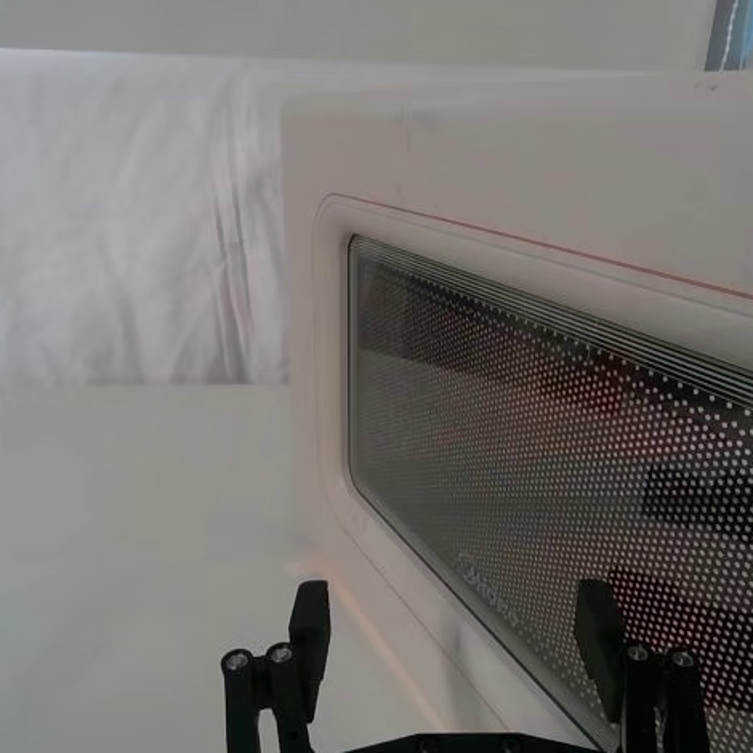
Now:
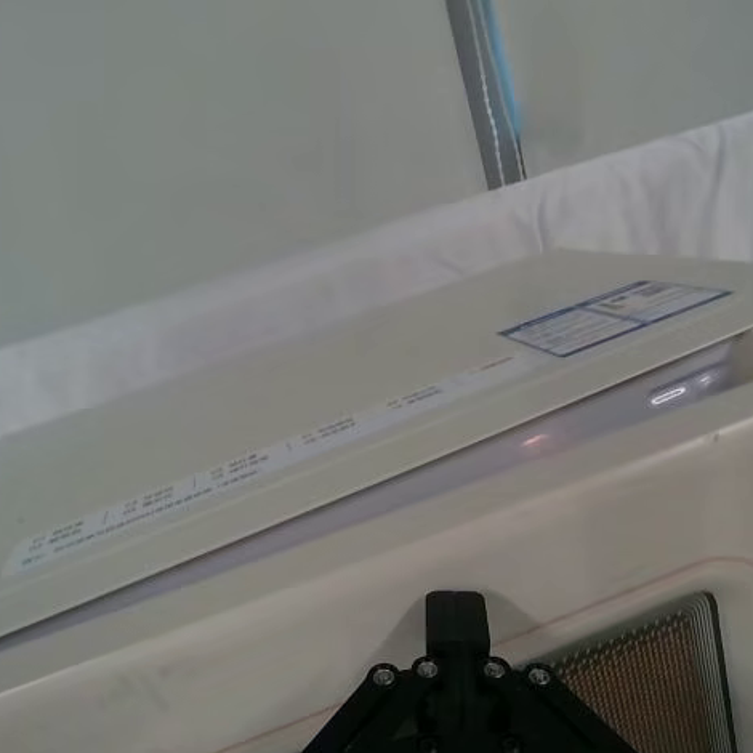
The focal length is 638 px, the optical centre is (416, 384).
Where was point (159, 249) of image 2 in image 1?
[414, 54]
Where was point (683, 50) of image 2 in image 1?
out of view
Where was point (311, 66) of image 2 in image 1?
out of view
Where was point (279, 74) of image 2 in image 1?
out of view
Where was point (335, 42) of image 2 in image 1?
out of view
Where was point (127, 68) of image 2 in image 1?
out of view
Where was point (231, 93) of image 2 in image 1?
out of view
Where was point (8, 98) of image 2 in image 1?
out of view
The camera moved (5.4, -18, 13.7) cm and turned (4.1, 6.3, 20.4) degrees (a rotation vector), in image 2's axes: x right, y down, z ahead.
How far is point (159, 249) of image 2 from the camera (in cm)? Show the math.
Same point in image 1: (414, 54)
Lens distortion: small
With the camera's turn undone = (414, 54) rotated by (-4.1, -6.3, -20.4) degrees = (241, 137)
Disparity in y = 137 − 249 = -112 px
Pixels from centre = 137 − 384 = -247 px
Depth = (focal length × move down − pixels from centre × move ahead) ÷ disparity = (638 × (-18) − (-247) × 13.7) ÷ (-112) = (-11484 − (-3383.9)) ÷ (-112) = -8100.1 ÷ (-112) = 72.3 cm
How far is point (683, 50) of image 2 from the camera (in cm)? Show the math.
Same point in image 1: out of view, so can't triangulate
Depth ≈ 82.8 cm
